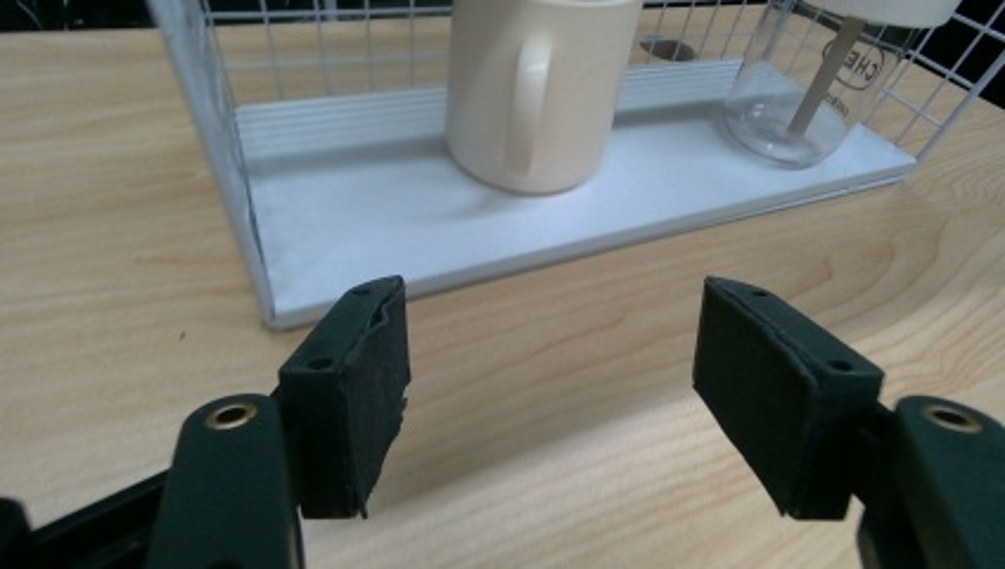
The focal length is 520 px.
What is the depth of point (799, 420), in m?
0.071
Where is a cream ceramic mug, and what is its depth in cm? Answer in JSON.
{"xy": [539, 50], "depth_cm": 19.9}
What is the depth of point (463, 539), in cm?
16.2
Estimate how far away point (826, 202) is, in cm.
31.2
